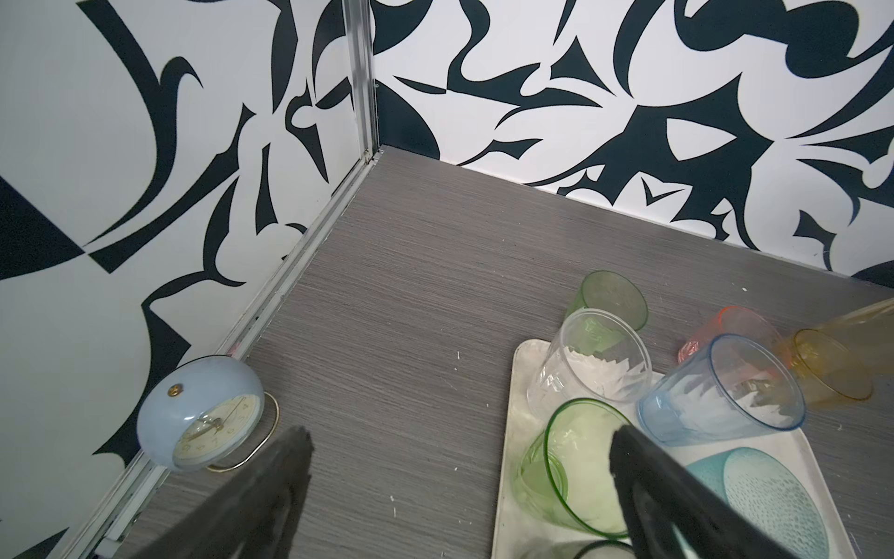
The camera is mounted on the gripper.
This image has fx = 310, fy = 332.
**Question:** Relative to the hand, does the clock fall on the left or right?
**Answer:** left

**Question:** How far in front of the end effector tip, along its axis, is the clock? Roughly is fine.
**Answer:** 5 inches

